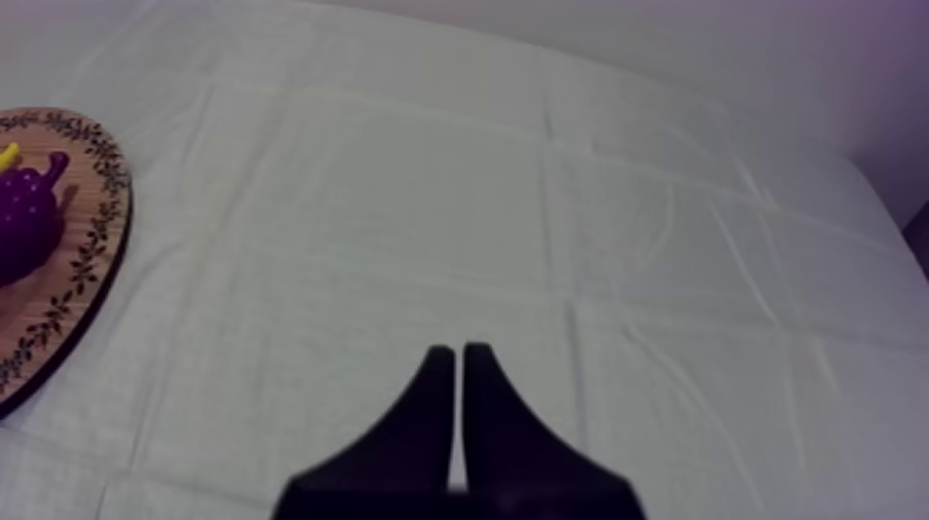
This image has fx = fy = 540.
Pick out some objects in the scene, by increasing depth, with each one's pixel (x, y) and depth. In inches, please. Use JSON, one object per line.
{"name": "round wooden tray", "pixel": [44, 314], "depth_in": 9.6}
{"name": "purple toy grapes", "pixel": [31, 221], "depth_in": 9.8}

